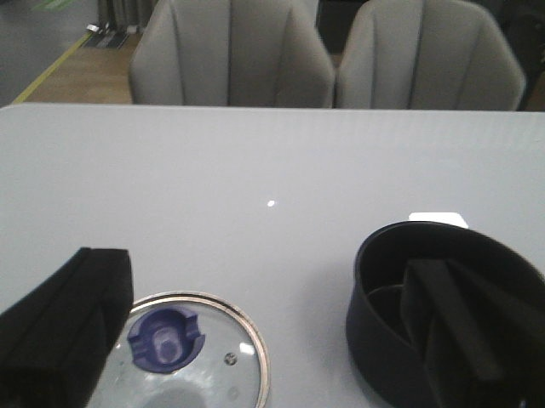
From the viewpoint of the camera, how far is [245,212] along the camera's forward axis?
1.861 ft

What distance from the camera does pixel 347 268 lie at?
1.585 feet

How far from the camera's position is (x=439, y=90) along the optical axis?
1.163 metres

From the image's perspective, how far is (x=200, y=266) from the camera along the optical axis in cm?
47.8

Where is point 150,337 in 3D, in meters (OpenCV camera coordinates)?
(-0.099, 0.123, 0.338)

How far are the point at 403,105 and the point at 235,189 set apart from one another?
0.758m

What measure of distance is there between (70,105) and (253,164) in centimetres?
39.1

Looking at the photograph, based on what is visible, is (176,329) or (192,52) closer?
(176,329)

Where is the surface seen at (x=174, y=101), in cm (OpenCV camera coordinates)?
(-25.1, -21.2, 106.1)

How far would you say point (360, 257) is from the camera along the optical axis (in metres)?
0.375

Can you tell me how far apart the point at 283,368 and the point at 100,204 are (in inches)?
13.27

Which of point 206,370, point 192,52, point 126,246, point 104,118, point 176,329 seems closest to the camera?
point 176,329

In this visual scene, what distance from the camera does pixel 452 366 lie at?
7.9 cm

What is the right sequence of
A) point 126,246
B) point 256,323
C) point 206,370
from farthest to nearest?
point 126,246 > point 256,323 > point 206,370

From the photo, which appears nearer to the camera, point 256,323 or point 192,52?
point 256,323

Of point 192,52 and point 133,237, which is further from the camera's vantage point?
point 192,52

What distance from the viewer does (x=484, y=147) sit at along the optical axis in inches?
30.42

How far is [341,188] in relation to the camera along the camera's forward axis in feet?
2.074

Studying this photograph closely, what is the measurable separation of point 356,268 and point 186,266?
0.682 ft

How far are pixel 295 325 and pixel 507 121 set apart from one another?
2.318 ft

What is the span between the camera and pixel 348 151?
0.730 meters

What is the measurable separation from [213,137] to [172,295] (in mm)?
367

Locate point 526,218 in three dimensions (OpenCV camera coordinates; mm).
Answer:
(361, 47, 600)
